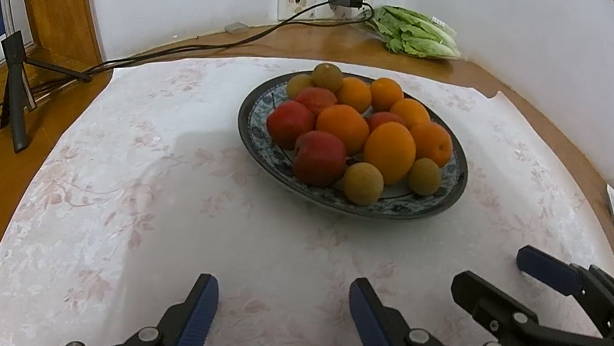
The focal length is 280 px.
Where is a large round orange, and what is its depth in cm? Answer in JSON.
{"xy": [344, 122], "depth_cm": 15.8}
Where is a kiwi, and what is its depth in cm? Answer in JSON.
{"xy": [327, 76], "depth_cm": 18.7}
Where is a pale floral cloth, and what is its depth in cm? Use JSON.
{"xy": [149, 194], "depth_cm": 15.8}
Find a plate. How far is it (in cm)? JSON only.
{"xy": [397, 202], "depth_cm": 15.8}
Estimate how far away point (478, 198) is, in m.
0.176
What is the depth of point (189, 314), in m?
0.086
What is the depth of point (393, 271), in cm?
13.7
